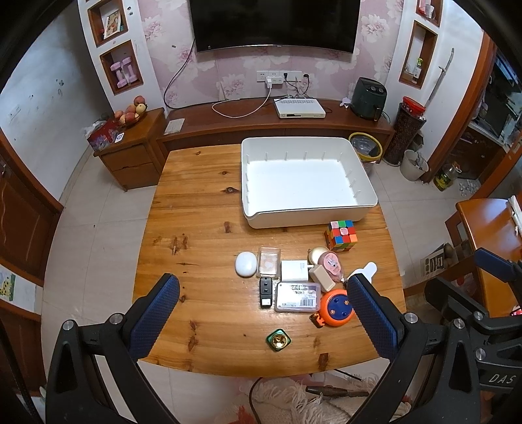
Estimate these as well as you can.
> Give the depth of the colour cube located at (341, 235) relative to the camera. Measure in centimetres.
39.7 cm
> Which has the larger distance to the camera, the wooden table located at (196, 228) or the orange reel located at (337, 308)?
the wooden table
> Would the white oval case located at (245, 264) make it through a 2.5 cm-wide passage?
no
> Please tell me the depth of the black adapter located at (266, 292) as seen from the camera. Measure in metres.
0.381 m
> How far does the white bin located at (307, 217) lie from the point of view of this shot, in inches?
17.3 in
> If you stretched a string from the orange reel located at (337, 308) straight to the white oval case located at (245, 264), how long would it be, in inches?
8.2 in
